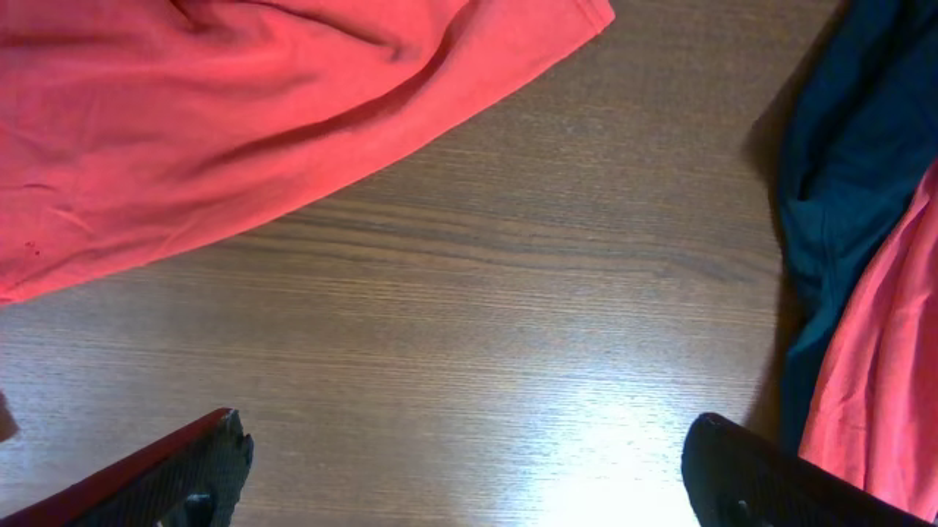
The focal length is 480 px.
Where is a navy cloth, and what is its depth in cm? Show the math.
Position in the image: (861, 136)
Edges: (778, 185), (885, 236)
Size in pixels = sqrt((885 - 778)**2 + (236 - 185)**2) = 119 px
Actual size ~ 7.5 cm
Distance from the camera = focal length * actual size / size in pixels = 480 * 7.5 / 119 = 30.3 cm
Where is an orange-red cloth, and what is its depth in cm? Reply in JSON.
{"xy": [200, 110], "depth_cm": 28.1}
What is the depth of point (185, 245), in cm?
28.9
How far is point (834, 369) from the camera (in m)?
0.302
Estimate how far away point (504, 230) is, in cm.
30.5
